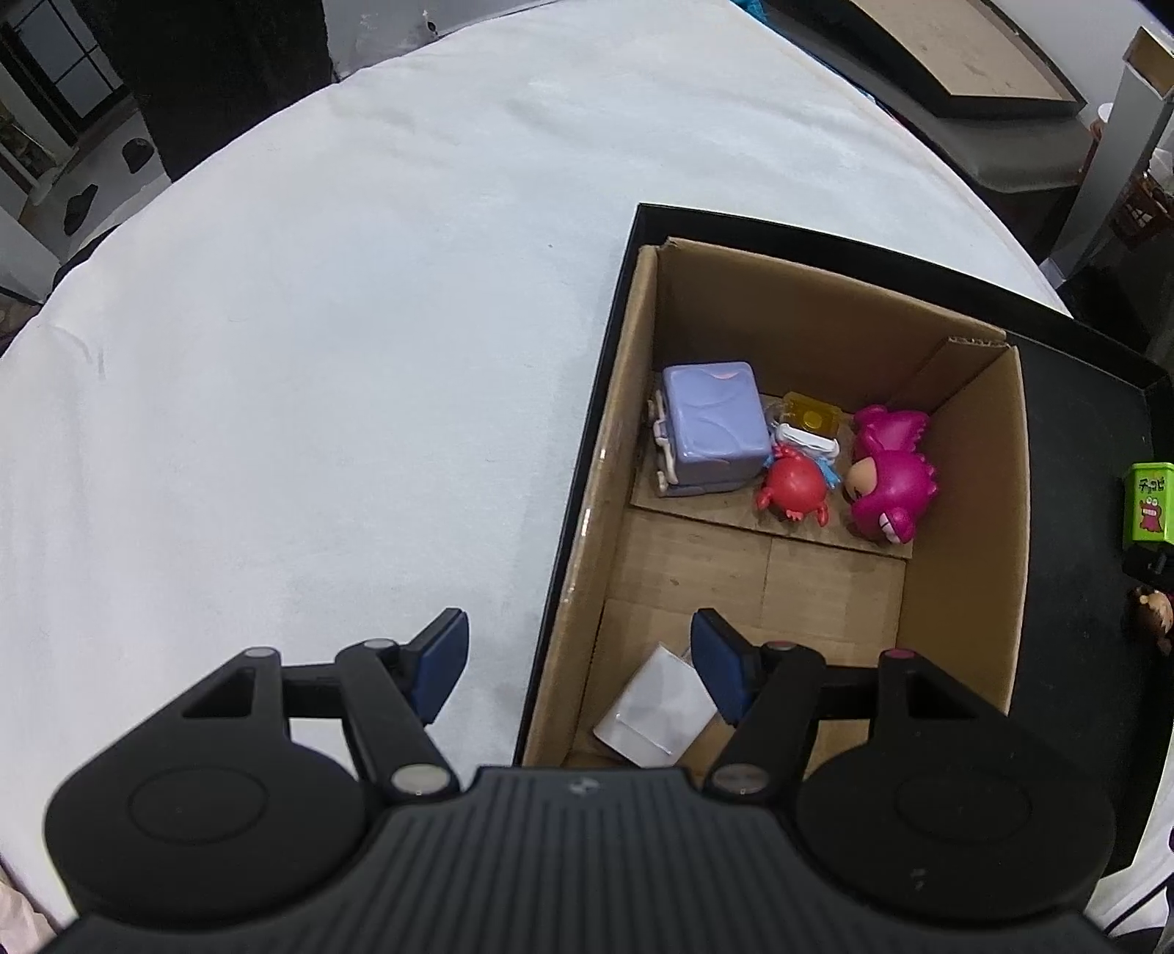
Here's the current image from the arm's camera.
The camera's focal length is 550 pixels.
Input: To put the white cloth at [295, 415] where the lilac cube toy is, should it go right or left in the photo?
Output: right
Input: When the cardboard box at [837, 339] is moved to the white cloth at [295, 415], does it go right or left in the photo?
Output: left
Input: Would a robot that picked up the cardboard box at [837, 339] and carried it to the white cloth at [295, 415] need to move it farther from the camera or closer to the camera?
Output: farther
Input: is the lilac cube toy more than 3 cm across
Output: yep
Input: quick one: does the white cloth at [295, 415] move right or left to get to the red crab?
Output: right
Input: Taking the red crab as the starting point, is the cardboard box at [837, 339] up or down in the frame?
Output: up
